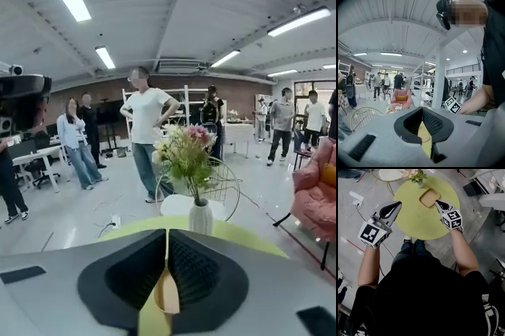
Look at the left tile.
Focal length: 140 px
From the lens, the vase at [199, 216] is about 0.31 m away.
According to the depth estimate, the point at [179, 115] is 4.64 m from the camera.
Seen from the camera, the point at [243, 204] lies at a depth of 1.56 m.
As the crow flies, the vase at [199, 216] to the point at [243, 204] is 1.56 m.
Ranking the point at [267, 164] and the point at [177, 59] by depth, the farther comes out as the point at [177, 59].
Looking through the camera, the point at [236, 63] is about 3.82 m away.
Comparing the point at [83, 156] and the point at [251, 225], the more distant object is the point at [83, 156].
